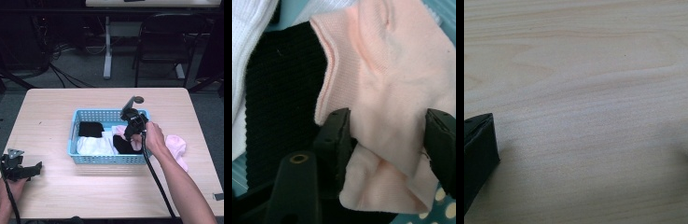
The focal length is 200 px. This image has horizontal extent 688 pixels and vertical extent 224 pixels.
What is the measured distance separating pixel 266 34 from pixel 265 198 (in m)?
0.083

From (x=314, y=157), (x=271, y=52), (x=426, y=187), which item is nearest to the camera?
(x=314, y=157)

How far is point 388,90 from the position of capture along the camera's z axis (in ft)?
0.344

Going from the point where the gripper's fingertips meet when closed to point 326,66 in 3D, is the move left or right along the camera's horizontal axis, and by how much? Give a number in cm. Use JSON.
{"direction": "left", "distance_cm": 3.2}

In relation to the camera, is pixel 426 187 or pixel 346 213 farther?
pixel 346 213

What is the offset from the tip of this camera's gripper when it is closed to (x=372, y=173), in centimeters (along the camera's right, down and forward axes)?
(-0.7, 2.8, 0.0)

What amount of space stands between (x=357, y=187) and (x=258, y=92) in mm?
74

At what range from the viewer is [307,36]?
4.50 inches

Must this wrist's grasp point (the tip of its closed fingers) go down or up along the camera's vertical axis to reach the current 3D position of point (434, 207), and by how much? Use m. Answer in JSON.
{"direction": "down", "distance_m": 0.045}

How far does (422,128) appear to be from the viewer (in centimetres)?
9.0

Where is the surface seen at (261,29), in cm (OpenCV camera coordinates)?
(-3.8, -3.8, 9.9)

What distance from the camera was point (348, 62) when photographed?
11.0 cm

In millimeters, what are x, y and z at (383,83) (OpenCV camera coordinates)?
(22, -16, 109)

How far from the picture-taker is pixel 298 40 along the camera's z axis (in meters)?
0.114

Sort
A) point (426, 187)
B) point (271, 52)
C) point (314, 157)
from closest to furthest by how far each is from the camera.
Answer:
1. point (314, 157)
2. point (426, 187)
3. point (271, 52)

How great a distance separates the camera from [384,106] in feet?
0.350

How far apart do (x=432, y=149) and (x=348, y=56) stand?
0.064 m

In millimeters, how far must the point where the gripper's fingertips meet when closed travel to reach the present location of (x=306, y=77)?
50

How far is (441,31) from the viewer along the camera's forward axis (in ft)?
0.363

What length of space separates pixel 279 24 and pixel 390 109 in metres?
0.089

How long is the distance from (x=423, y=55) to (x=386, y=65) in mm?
22

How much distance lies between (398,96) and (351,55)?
3.8 cm

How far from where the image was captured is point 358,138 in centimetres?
9.5

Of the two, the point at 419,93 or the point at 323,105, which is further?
the point at 323,105

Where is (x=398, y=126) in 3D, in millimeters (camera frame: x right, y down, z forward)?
(25, 7, 89)

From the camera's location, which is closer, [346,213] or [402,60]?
[402,60]

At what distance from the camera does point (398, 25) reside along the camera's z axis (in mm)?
110
